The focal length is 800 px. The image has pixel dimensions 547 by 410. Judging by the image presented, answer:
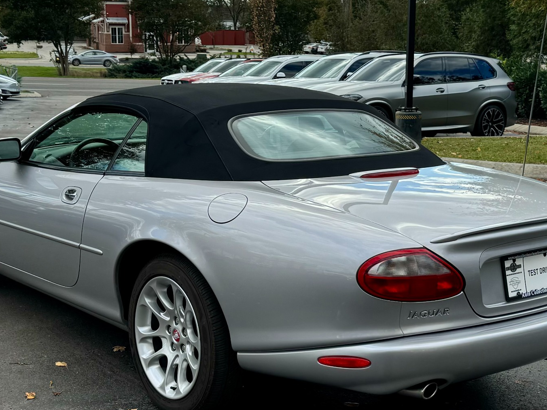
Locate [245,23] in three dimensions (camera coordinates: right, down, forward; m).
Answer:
(-2.36, -15.20, 67.54)

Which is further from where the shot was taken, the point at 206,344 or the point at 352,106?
the point at 352,106

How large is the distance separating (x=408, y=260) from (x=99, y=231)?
5.56ft

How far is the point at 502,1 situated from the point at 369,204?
32008mm

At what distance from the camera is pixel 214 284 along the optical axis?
3343mm

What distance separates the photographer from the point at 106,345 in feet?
15.4

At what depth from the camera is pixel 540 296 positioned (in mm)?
3352

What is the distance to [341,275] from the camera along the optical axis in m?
3.02

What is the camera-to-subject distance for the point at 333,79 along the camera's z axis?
54.3 feet

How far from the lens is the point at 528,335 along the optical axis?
126 inches

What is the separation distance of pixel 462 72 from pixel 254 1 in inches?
1395

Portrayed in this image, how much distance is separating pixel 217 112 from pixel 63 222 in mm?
1042

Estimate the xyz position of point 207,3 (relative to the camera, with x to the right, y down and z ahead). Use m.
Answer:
(-4.91, -15.06, 60.11)

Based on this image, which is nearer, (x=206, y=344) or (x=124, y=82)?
(x=206, y=344)

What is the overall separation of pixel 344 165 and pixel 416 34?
114 ft

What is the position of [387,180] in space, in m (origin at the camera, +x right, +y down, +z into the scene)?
(0.54, -0.11, 3.80)

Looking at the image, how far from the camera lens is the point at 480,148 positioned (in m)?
13.3

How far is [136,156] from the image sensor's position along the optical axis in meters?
4.13

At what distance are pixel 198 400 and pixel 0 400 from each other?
3.59ft

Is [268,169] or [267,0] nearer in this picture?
[268,169]

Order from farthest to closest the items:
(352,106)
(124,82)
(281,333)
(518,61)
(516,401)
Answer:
(124,82) > (518,61) > (352,106) > (516,401) > (281,333)

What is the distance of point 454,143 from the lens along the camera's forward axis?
46.7 ft

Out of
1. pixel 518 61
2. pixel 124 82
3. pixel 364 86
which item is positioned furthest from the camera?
pixel 124 82
